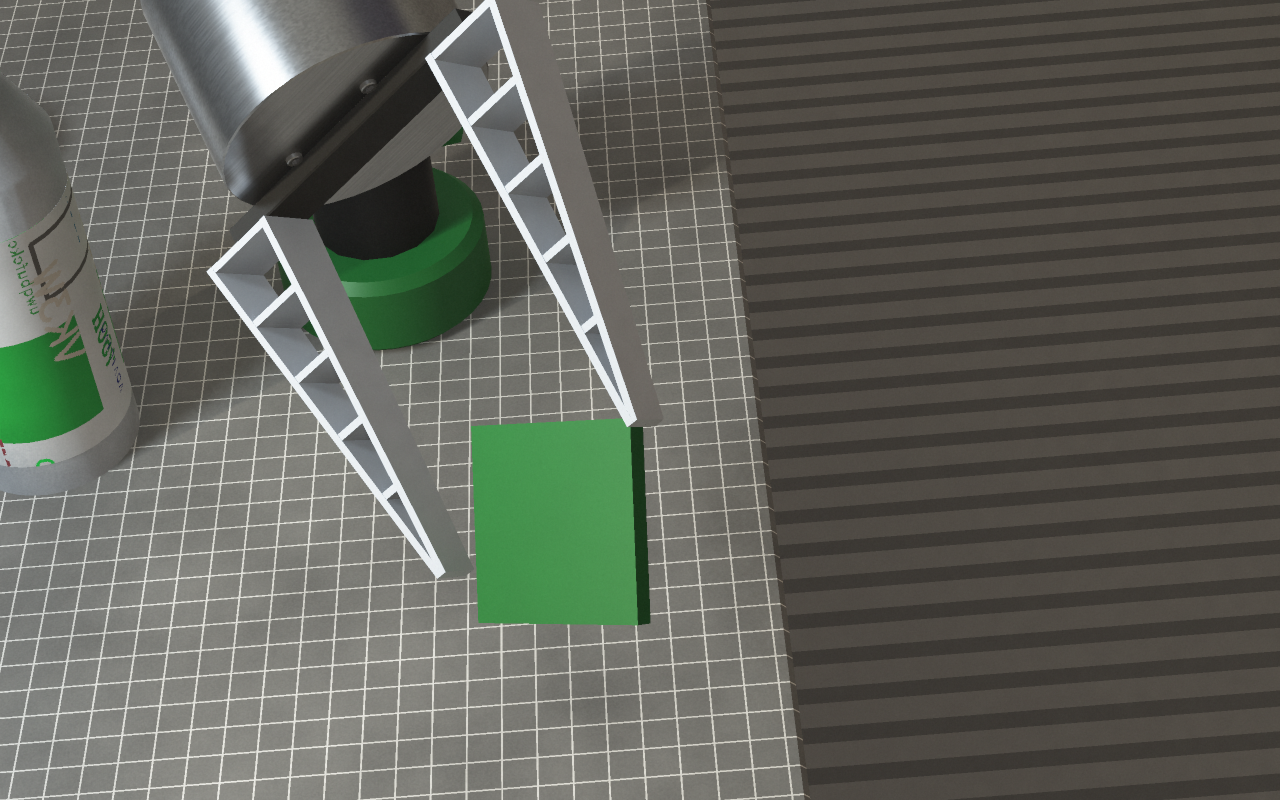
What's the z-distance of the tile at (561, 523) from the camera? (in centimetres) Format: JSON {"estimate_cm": 60.8}
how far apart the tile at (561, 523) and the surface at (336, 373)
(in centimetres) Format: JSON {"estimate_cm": 9.6}
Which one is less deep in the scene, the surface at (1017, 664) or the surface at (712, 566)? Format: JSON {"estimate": "surface at (712, 566)"}
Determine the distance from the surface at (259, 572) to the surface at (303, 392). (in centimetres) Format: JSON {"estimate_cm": 17.8}
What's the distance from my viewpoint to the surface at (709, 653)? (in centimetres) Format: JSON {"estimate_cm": 77.6}
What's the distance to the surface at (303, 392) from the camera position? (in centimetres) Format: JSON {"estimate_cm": 65.6}
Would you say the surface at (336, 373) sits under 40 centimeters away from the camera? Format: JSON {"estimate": false}
